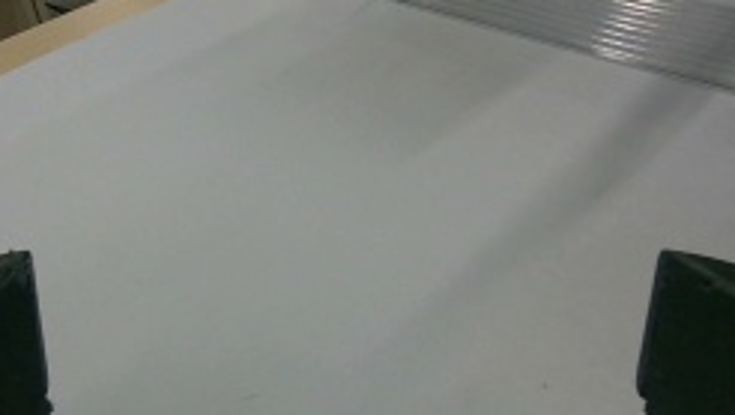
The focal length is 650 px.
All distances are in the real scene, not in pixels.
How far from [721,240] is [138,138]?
269mm

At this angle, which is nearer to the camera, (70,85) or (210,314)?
(210,314)

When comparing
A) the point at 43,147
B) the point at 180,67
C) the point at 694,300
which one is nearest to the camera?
the point at 694,300

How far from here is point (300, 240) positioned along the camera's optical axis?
270 millimetres

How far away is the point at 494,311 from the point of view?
243 millimetres

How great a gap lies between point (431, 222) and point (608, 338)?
83 mm

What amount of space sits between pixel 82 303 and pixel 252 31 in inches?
9.55

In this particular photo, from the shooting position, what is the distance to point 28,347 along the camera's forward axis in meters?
0.082

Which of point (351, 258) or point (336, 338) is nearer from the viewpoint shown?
point (336, 338)

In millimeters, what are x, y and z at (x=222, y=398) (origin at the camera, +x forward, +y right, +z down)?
(209, -48, 63)

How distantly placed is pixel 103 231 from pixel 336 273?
0.105 metres

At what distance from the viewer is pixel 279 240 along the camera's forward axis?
270 mm

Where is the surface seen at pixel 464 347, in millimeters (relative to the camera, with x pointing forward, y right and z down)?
(230, 33, 49)

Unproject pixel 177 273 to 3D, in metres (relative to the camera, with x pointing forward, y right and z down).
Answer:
(0.254, -0.077, 0.026)

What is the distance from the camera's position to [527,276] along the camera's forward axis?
0.843ft

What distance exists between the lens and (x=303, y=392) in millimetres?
213

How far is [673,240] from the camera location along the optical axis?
275mm

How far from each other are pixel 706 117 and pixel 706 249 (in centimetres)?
10.1

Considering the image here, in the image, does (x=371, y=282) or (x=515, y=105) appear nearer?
(x=371, y=282)

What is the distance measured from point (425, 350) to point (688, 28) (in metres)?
0.262

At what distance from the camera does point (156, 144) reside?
1.060ft

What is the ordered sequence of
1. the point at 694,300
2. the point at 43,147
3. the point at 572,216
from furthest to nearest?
1. the point at 43,147
2. the point at 572,216
3. the point at 694,300

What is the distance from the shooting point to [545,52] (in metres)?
0.399
